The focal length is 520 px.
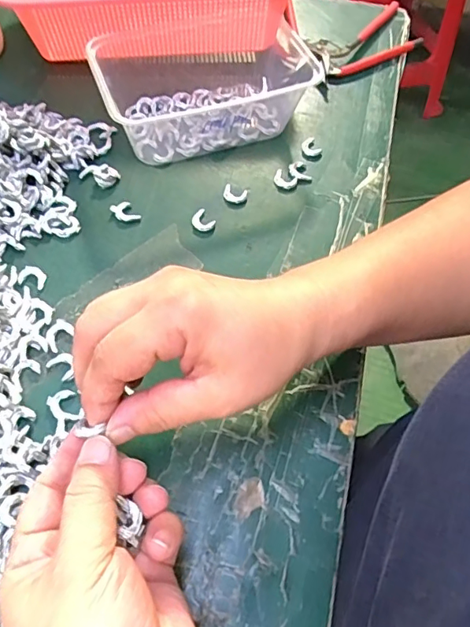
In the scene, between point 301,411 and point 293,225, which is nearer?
point 301,411

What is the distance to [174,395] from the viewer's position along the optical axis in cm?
22.9

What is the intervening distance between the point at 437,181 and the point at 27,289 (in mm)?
1395

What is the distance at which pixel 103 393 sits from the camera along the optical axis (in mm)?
223

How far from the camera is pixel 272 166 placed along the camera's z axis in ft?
1.317

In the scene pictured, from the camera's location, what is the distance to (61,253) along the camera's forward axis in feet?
1.158

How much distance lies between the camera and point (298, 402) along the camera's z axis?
12.16 inches

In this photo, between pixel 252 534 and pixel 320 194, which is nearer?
pixel 252 534

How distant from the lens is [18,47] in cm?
45.8

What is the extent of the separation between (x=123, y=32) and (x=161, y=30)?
0.033 m

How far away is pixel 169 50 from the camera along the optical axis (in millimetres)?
454

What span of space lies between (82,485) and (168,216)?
213 millimetres

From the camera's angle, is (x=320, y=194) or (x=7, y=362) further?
(x=320, y=194)

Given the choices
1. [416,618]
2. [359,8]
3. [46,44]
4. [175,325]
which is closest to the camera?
[416,618]

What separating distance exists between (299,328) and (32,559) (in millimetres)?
145

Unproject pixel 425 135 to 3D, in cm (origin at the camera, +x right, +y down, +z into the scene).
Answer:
(56.8, -53.1, 155.0)

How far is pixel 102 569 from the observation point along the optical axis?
0.193 meters

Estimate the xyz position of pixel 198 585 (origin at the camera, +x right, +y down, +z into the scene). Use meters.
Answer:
(-0.017, 0.128, 0.257)

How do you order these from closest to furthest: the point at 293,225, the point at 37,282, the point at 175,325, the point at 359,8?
the point at 175,325 → the point at 37,282 → the point at 293,225 → the point at 359,8

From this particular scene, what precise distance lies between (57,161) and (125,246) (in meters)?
0.093

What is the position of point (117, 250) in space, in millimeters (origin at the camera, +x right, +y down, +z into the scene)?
(-81, -44, 356)

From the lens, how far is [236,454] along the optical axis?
28.8cm

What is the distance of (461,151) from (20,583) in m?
1.692
